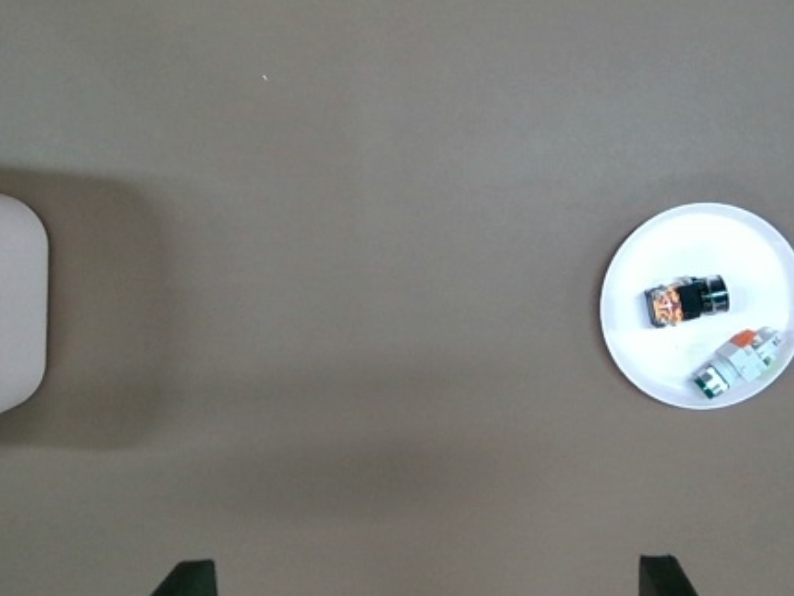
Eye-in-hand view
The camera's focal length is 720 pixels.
[request] Ignore everything else; how wide is the orange switch (mm)?
[reply] 39
[request] The orange switch, length end to end (mm)?
[reply] 81
